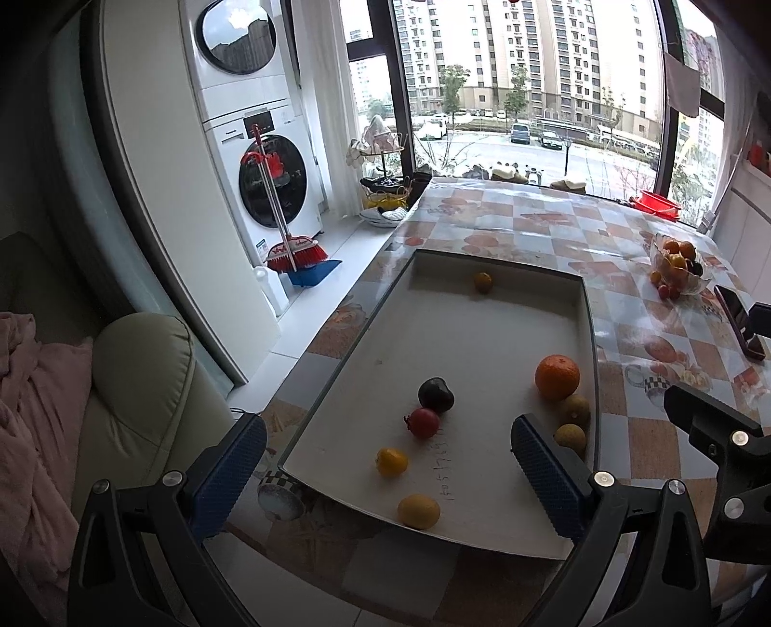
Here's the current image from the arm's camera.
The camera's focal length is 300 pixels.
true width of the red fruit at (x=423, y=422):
22mm
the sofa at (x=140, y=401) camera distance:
375mm
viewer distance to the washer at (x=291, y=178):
1322mm
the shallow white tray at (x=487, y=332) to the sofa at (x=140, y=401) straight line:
551mm
